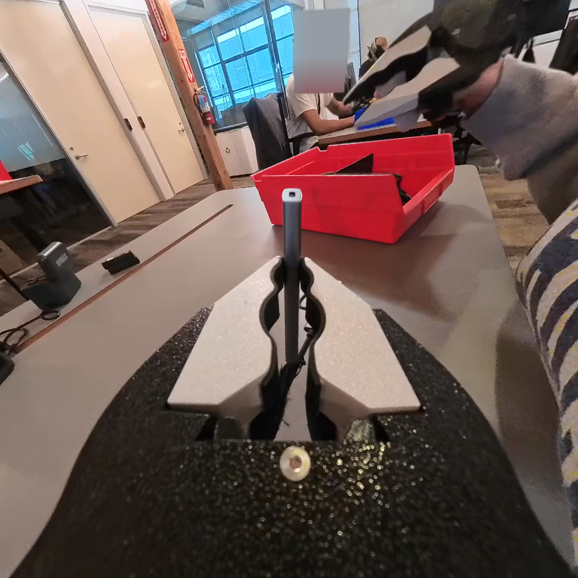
distance from camera to point (101, 367) = 11.9 inches.
point (124, 306) vs point (347, 308) closest = Point (347, 308).
point (452, 5) ↔ point (11, 444) distance = 23.6 inches.
viewer distance to point (452, 5) = 9.8 inches.
far object point (11, 444) vs point (58, 114) = Point (58, 114).
depth of point (164, 374) = 2.8 inches.
measured distance point (164, 374) to point (347, 308) = 2.5 inches.
